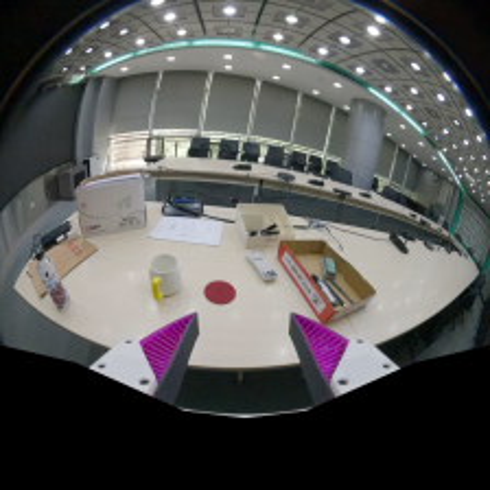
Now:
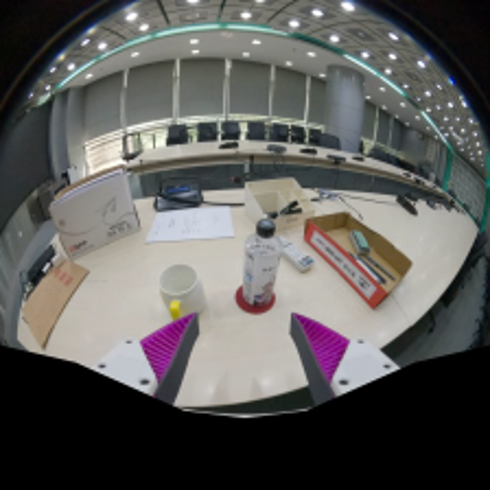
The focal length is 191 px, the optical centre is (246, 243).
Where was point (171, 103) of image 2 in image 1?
[198, 115]
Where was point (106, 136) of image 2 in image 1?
[131, 134]
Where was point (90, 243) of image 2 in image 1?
[103, 228]
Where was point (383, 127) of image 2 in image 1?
[400, 167]
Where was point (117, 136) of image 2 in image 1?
[142, 136]
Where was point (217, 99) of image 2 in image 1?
[243, 118]
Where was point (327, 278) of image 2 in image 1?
[285, 291]
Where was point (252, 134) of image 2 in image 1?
[270, 159]
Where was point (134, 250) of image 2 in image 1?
[138, 241]
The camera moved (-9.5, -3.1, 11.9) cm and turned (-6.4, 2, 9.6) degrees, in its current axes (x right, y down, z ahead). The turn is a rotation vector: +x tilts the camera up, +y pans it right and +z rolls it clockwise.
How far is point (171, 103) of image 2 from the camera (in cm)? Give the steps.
In image 1: (198, 115)
Lens distortion: too large to triangulate
Depth ≈ 359.6 cm
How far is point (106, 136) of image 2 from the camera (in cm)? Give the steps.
In image 1: (131, 134)
Lens distortion: too large to triangulate
Depth ≈ 331.8 cm
